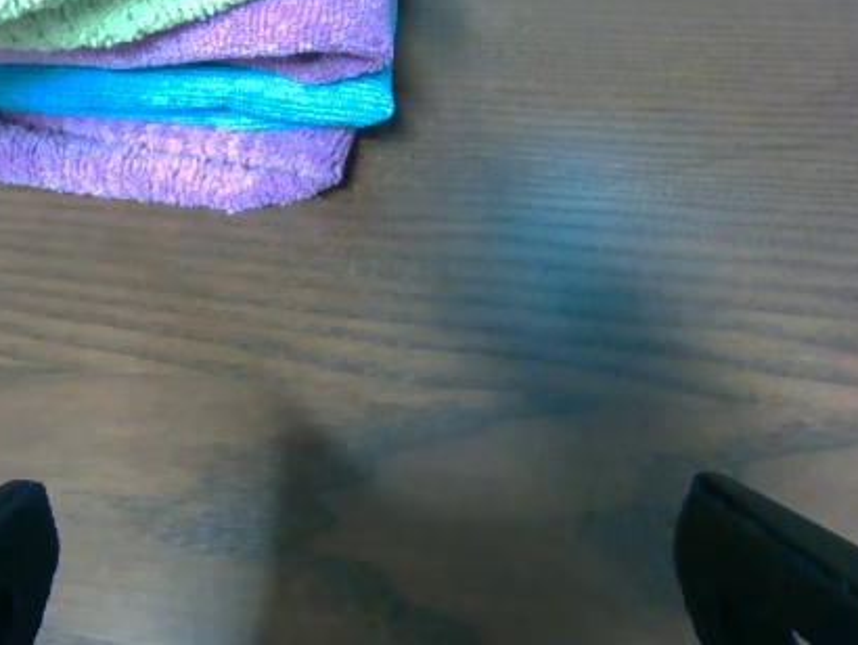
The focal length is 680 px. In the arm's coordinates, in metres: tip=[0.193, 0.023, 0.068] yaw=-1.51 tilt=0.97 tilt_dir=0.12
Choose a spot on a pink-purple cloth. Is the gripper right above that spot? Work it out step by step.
Pink-purple cloth: at (308, 34)
Where the gripper would land: (373, 566)
Error right in the image ~ -0.013 m
Error up in the image ~ 0.116 m
Image right, in the arm's axes = (cos(yaw), sin(yaw)) = (cos(-1.51), sin(-1.51)) = (0.061, -0.998)
Image up, in the arm's axes = (-sin(yaw), cos(yaw)) = (0.998, 0.061)
Move = error right * image right + error up * image up = -0.013 * (0.061, -0.998) + 0.116 * (0.998, 0.061) = (0.115, 0.020) m
Target = tip + move = (0.193, 0.023) + (0.115, 0.020) = (0.308, 0.043) m
Length of the move = sqrt(0.115**2 + 0.020**2) = 0.117 m
Lined up (within 0.02 m)? 0.117 >= 0.02, so no
